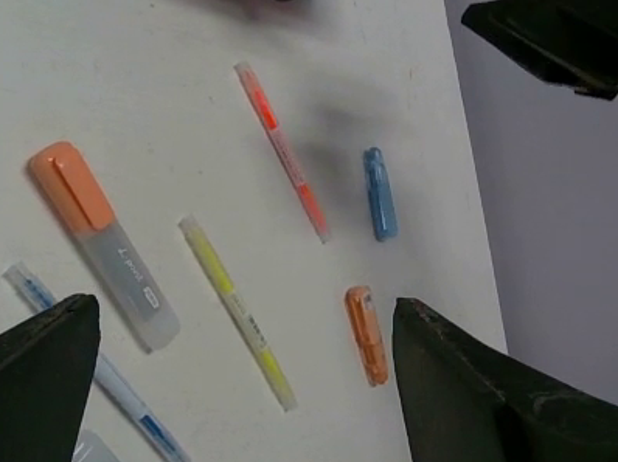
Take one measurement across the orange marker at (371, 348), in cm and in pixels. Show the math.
Real span ≈ 8.8 cm
Edge pixels: (354, 287), (381, 384)
Span in pixels = sqrt((381 - 354)^2 + (384 - 287)^2) = 101 px
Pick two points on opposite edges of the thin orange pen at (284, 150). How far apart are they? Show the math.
Real span ≈ 15.1 cm
Edge pixels: (240, 62), (328, 238)
Span in pixels = sqrt((328 - 240)^2 + (238 - 62)^2) = 197 px
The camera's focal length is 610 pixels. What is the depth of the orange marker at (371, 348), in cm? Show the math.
Depth = focal length * real span / span in pixels = 610 * 8.8 / 101 = 53.1 cm
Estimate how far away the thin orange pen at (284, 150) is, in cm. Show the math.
Depth = focal length * real span / span in pixels = 610 * 15.1 / 197 = 46.8 cm
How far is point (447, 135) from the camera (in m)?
0.748
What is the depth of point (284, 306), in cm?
43.2
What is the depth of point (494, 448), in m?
0.081
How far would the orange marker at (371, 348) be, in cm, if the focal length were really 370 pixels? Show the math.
Depth = focal length * real span / span in pixels = 370 * 8.8 / 101 = 32.2 cm
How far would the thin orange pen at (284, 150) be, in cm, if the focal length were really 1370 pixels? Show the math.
Depth = focal length * real span / span in pixels = 1370 * 15.1 / 197 = 105.0 cm
